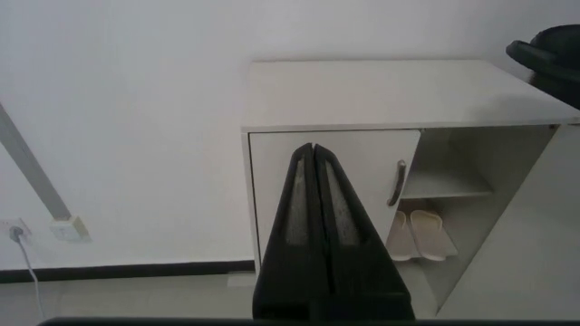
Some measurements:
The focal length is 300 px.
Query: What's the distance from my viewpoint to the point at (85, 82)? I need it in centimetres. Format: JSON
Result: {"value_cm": 60.7}
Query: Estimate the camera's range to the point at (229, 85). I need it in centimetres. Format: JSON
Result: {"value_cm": 62.9}
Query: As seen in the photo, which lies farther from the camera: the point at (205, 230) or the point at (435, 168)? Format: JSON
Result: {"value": "point at (205, 230)"}
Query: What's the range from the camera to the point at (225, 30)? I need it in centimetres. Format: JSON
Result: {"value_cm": 56.6}
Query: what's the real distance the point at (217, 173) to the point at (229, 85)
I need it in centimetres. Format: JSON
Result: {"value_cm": 23.8}
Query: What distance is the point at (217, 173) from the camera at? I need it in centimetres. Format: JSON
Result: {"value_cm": 76.3}
